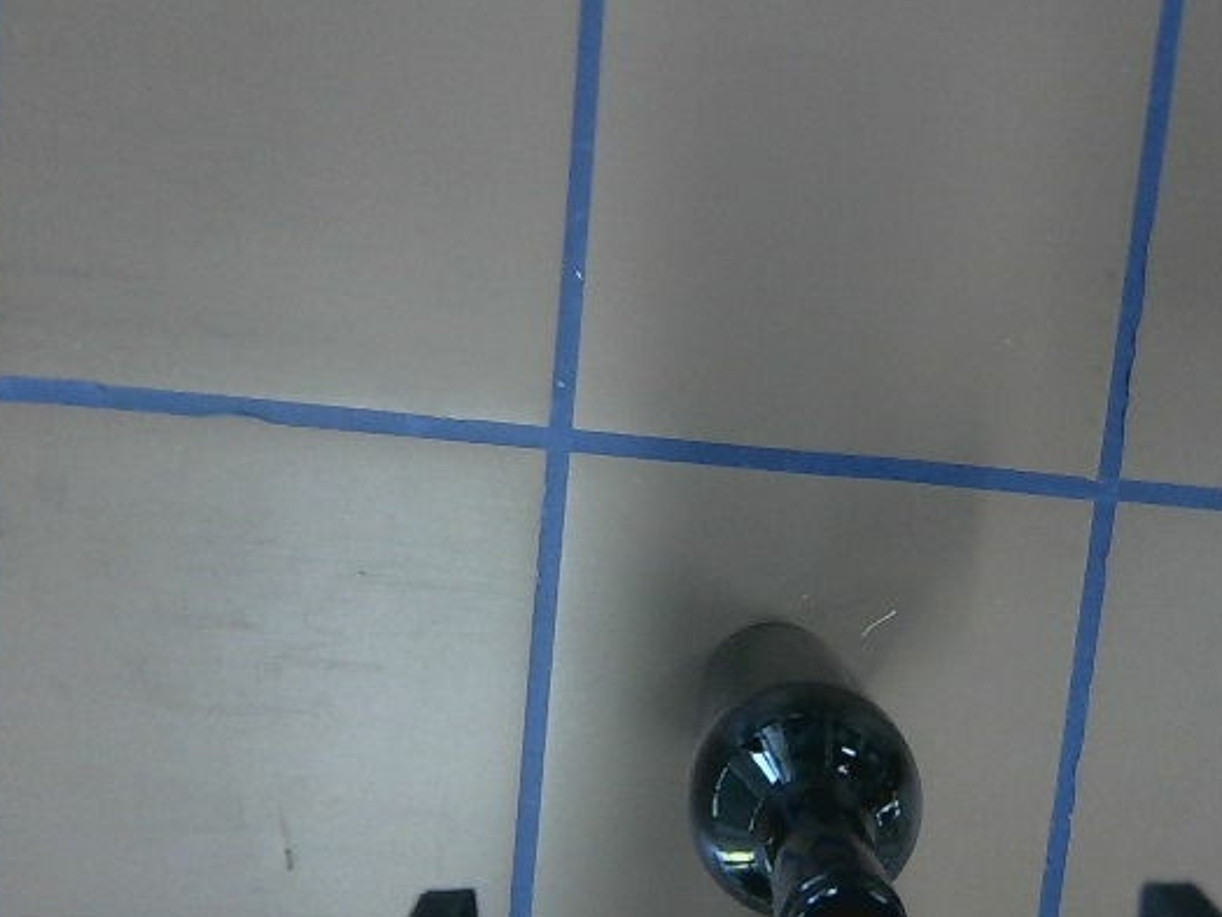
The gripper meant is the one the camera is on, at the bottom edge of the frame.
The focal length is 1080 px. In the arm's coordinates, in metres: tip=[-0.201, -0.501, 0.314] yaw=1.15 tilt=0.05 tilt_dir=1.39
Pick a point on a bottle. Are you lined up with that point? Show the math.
Bottle: pixel (808, 801)
Spot straight below the gripper: (710, 590)
Offset right in the image ≈ 0.020 m
Offset up in the image ≈ -0.035 m
Image right, in the arm's axes = (cos(yaw), sin(yaw)) = (cos(1.15), sin(1.15)) = (0.408, 0.913)
Image up, in the arm's axes = (-sin(yaw), cos(yaw)) = (-0.913, 0.408)
Move = offset right · image right + offset up · image up = 0.020 · (0.408, 0.913) + (-0.035) · (-0.913, 0.408) = (0.040, 0.004) m
Target = tip + move = (-0.201, -0.501) + (0.040, 0.004) = (-0.161, -0.497) m
Length of the move = √(0.040² + 0.004²) = 0.040 m
Lined up (within 0.02 m)? 0.040 ≥ 0.02, so no
